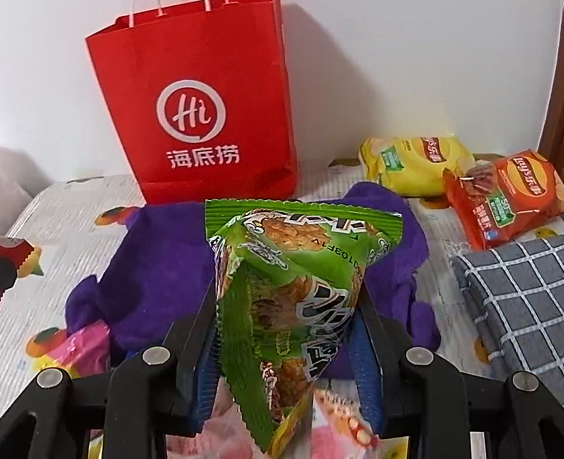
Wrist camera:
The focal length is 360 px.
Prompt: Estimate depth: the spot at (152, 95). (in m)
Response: Roughly 0.387 meters.

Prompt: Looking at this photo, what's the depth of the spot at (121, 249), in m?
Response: It's 0.409 meters away.

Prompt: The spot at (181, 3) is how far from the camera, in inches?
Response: It's roughly 15.8 inches from the lens.

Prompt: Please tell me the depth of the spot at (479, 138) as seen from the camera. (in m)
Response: 0.549 meters.

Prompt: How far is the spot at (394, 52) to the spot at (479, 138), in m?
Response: It comes to 0.226 meters.

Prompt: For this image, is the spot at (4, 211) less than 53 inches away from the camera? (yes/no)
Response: Yes

